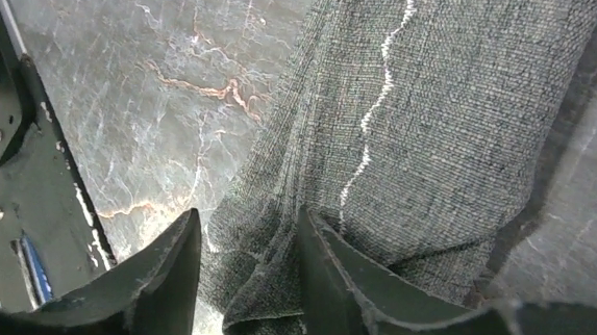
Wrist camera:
**I need to know whether the cloth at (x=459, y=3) is less than 20 centimetres from the hand's fingertips. (Y/N)**
Y

